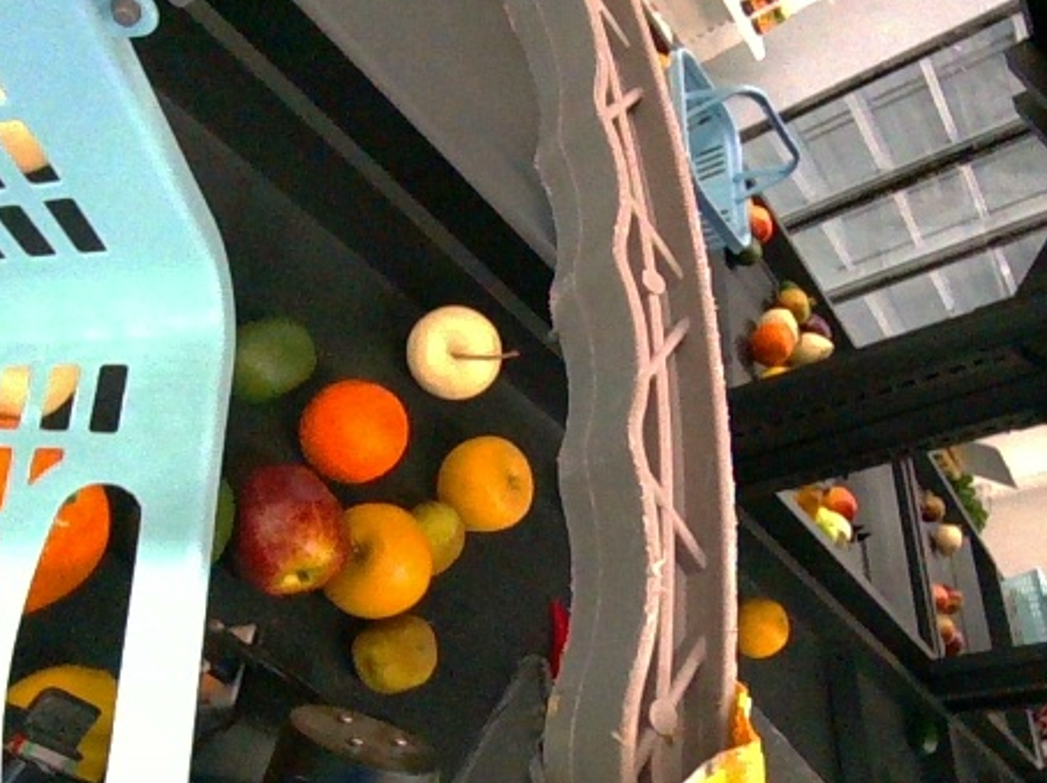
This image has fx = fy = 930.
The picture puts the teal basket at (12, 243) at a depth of 25 centimetres.
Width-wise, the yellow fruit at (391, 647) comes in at 6 centimetres.
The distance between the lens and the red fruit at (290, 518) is 59 centimetres.
